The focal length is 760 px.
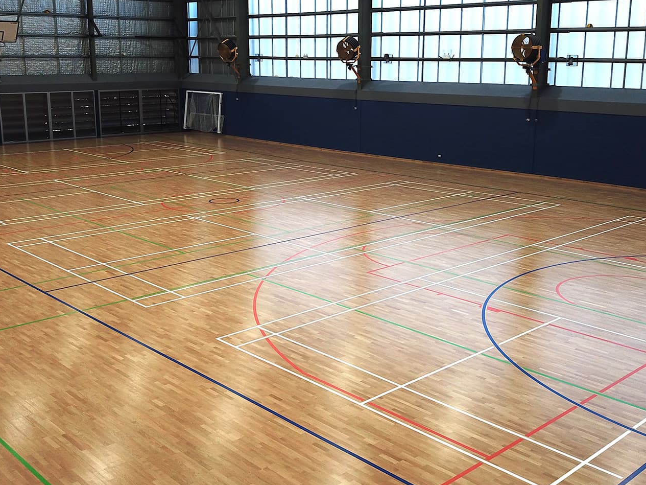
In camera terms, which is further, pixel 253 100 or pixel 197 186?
pixel 253 100

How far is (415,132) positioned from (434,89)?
178cm

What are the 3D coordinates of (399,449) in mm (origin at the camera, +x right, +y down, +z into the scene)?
(780, 2125, 7714)

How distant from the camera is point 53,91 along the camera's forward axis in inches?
1372

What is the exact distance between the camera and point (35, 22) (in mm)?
34162

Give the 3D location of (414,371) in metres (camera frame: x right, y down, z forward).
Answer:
(1.17, 1.66, 9.66)

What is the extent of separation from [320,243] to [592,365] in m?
7.57

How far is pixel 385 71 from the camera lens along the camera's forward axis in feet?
99.9

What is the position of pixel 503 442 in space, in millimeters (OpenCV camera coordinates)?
(1891, 2094, 7854)

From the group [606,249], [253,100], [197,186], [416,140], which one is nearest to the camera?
[606,249]

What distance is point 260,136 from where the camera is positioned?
35743 millimetres

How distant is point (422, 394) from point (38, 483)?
4310 mm

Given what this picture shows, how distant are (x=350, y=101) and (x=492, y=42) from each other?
6.73m

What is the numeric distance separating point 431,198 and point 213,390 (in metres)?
13.8

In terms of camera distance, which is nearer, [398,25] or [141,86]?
[398,25]

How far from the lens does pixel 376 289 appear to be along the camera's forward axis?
43.1 feet

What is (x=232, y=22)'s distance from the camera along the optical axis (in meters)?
36.6

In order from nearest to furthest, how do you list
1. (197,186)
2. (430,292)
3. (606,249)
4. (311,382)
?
(311,382) → (430,292) → (606,249) → (197,186)

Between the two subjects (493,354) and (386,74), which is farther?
(386,74)

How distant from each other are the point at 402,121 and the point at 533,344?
1965 cm

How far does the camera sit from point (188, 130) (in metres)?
39.6

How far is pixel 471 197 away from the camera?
21.9 meters

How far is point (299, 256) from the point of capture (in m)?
15.3
